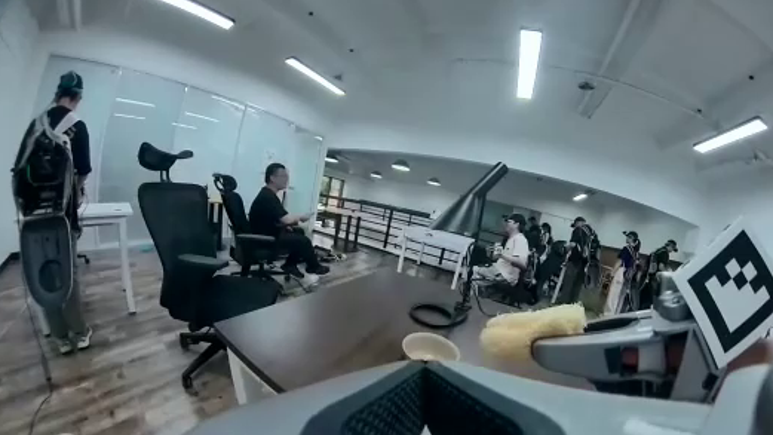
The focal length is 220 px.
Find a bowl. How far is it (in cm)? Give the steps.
Position in the image: (429, 348)
Edge pixels: (402, 345), (456, 347)
Size in pixels = √((456 - 402)² + (347 - 345)²) = 54 px
True size ≈ 11.3 cm
Distance from the camera = focal length · true size / size in pixels = 220 · 11.3 / 54 = 46.0 cm
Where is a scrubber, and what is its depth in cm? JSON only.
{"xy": [533, 331], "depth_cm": 18.0}
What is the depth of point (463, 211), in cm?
62.6
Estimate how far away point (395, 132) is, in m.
4.009
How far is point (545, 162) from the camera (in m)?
3.296
